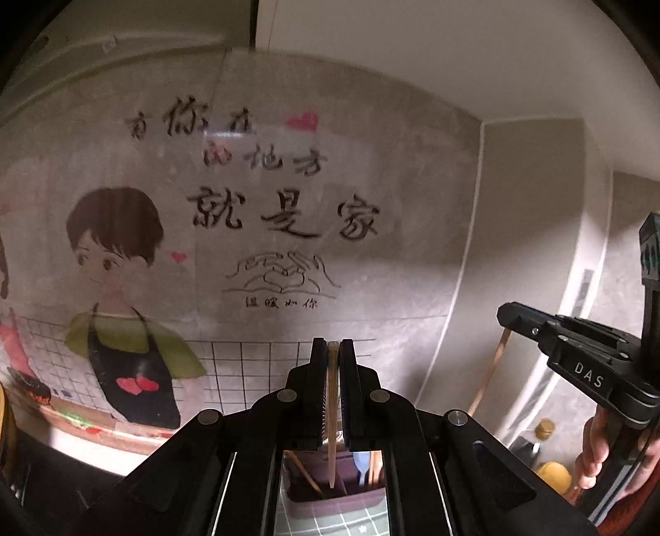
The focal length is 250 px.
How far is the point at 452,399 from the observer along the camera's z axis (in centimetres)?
38.8

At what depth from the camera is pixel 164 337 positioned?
28.7 centimetres

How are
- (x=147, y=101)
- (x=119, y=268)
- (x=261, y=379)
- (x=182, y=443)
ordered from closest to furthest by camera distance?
(x=182, y=443)
(x=147, y=101)
(x=119, y=268)
(x=261, y=379)

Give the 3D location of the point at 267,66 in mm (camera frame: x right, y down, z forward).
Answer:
(-75, -251, 214)

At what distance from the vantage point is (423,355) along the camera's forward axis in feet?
1.432

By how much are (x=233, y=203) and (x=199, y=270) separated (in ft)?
0.297

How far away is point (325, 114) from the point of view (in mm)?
256

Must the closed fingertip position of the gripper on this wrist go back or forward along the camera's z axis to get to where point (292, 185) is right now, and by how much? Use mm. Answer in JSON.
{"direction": "forward", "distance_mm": 145}

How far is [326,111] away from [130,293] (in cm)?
33.6

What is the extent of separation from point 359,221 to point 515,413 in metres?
0.385

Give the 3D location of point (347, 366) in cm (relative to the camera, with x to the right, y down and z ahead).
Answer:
(0.7, 3.6, 10.0)

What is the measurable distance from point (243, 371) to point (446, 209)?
386 millimetres

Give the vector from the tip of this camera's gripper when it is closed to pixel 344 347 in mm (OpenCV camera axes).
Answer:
(6, -3, -16)

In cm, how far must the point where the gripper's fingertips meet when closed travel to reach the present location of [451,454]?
8.6

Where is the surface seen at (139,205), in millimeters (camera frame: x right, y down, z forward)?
(-225, -87, 227)

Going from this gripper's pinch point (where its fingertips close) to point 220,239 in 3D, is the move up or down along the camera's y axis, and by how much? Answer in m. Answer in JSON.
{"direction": "up", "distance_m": 0.080}

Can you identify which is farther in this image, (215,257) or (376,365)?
(376,365)

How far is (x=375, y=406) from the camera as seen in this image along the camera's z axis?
0.247 feet

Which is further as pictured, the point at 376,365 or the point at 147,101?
the point at 376,365

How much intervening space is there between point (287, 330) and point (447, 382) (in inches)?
12.15

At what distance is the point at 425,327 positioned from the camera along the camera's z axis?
41.2 centimetres

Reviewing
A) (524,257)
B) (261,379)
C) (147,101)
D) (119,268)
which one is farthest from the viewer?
(261,379)

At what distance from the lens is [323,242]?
310 mm

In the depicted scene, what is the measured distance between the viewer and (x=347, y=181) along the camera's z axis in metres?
0.292

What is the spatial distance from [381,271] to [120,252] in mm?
353

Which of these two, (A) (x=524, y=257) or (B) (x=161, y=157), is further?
(A) (x=524, y=257)

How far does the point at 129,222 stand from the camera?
228 mm
